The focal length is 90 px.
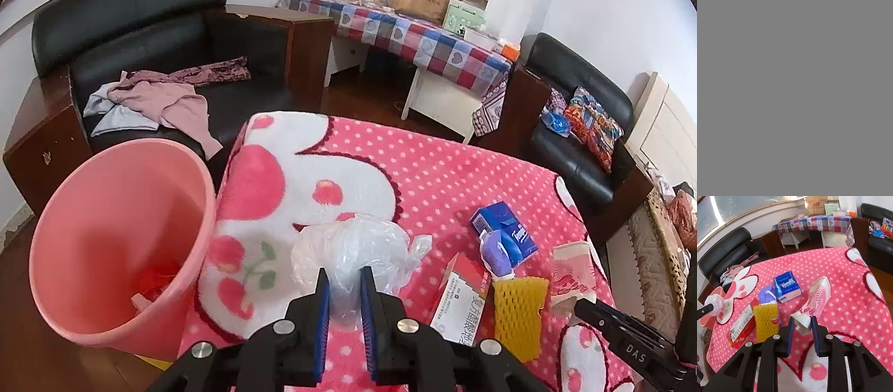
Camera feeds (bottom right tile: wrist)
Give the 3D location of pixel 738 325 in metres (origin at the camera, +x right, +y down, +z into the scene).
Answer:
(-0.134, 0.072, 0.180)

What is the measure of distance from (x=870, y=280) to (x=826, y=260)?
0.139 meters

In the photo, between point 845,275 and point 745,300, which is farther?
point 745,300

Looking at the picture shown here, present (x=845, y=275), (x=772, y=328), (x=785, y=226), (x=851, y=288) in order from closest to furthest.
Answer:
(x=772, y=328), (x=851, y=288), (x=845, y=275), (x=785, y=226)

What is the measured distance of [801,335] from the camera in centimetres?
15.5

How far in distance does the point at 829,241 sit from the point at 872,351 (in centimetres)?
127.7

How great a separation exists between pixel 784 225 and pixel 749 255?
73.8 centimetres

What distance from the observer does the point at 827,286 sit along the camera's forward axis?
146 millimetres

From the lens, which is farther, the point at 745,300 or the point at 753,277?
the point at 753,277

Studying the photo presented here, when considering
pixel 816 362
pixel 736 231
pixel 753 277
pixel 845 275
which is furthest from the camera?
pixel 736 231

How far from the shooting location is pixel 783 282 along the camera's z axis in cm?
21.3

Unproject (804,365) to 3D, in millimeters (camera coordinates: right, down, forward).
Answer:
(12, 117, 118)

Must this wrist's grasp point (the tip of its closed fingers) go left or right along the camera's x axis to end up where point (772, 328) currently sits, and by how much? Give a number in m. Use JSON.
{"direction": "left", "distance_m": 0.053}

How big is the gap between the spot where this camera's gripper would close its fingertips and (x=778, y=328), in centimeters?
5.3

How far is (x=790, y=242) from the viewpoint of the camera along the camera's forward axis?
148.7cm

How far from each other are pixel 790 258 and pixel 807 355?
28.7 centimetres

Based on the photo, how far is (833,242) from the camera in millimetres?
1006

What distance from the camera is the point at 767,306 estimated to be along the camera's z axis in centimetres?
16.5

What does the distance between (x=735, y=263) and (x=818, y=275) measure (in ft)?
3.504

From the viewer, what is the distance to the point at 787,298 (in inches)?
8.04

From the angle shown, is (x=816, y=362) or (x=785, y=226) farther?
(x=785, y=226)

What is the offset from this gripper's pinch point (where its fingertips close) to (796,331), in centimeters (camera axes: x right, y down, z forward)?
(-0.9, 3.1, 3.4)

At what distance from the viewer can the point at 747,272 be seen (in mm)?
360

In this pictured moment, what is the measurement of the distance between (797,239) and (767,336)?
1.620 m

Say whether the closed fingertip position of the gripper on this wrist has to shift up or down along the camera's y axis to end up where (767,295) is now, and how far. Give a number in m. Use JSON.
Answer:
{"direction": "up", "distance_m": 0.035}

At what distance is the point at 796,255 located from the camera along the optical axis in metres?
0.299

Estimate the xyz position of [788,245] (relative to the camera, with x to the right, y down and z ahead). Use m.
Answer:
(-0.145, -0.966, 1.660)
